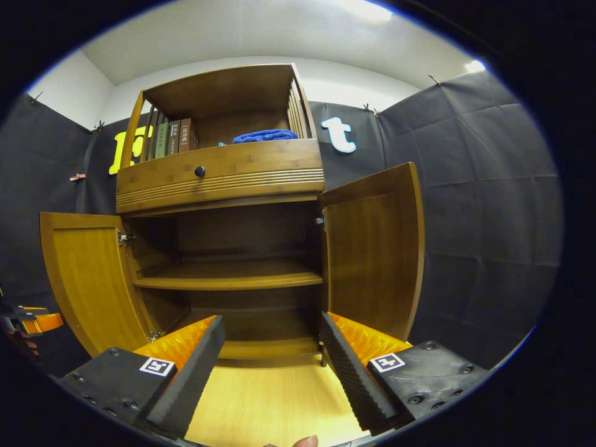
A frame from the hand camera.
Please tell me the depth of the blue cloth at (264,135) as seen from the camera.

52.2 centimetres

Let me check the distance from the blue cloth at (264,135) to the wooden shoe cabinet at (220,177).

21.8 centimetres

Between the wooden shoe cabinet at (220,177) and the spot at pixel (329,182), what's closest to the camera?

The wooden shoe cabinet at (220,177)

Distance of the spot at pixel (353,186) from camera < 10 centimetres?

No

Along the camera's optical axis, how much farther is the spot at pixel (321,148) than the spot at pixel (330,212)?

66.0 centimetres

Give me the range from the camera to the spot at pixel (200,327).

11.1 centimetres

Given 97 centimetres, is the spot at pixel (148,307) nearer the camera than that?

Yes

